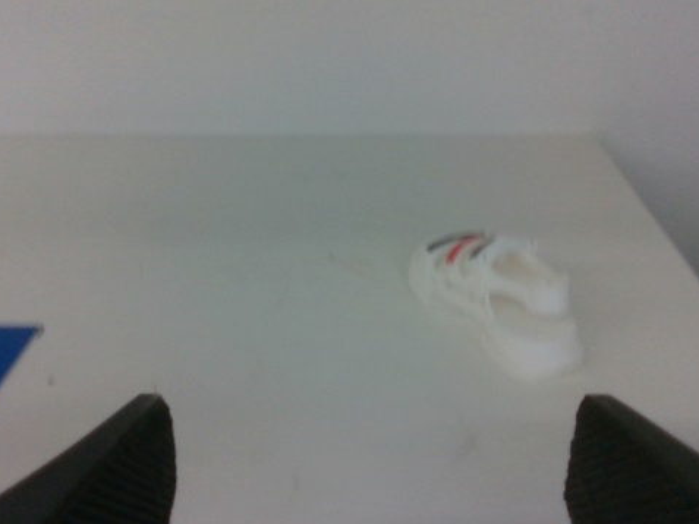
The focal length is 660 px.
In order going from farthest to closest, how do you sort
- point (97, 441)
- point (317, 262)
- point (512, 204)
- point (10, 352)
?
point (512, 204) > point (317, 262) > point (10, 352) > point (97, 441)

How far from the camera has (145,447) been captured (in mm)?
101

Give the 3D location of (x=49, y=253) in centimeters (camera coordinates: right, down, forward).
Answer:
(-21.5, -0.6, 47.0)

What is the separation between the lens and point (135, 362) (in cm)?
36.4

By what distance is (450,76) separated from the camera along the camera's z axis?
0.61 m

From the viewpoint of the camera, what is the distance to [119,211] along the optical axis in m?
0.53

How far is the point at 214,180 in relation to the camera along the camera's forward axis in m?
0.57

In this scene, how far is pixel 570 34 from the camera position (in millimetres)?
587

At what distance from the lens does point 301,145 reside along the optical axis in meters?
0.64

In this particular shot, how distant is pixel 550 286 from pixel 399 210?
197 millimetres

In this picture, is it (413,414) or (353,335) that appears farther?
(353,335)

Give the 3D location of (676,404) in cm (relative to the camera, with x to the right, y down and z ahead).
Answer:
(16.0, 7.0, 33.0)

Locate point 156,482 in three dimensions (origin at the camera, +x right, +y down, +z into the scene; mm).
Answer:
(-31, 36, 106)

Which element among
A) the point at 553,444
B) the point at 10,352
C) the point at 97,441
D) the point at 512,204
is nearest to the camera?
the point at 97,441

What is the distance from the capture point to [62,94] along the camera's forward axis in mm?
620

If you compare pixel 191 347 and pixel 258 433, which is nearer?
pixel 258 433

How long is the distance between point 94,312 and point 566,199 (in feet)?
1.17

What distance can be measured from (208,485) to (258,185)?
320 mm

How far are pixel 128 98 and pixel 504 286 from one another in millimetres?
435

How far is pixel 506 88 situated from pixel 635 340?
0.31 metres

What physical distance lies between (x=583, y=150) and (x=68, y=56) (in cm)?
47.6

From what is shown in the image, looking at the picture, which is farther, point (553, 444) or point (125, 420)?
point (553, 444)

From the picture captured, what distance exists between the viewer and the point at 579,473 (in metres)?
0.12
